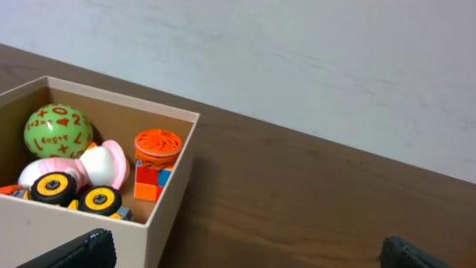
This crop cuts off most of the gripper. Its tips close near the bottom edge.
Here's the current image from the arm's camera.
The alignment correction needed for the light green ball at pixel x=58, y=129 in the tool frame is 19.3 cm left and 2.8 cm down.
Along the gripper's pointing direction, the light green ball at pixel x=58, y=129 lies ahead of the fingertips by 19.9 cm.
